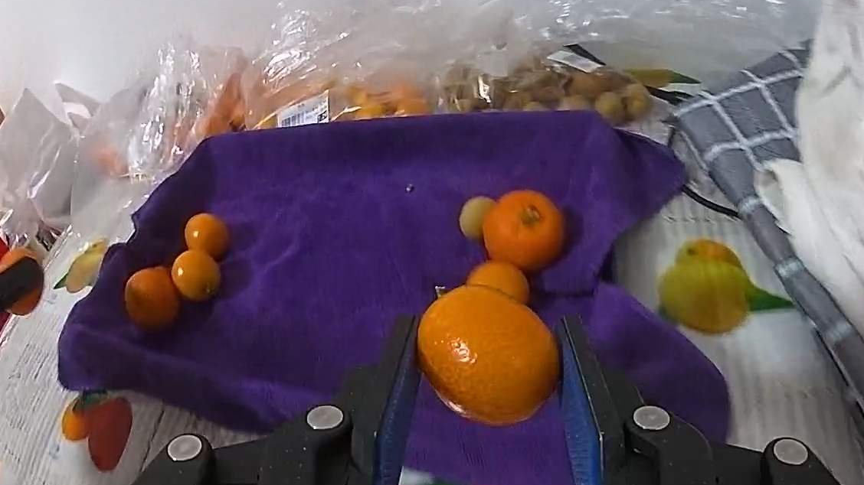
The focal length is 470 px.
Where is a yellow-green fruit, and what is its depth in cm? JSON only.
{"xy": [701, 294], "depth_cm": 22.5}
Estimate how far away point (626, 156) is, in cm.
27.9
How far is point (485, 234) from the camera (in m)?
0.240
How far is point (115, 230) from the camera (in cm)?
34.2
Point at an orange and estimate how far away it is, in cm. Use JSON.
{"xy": [488, 353], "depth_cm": 10.0}
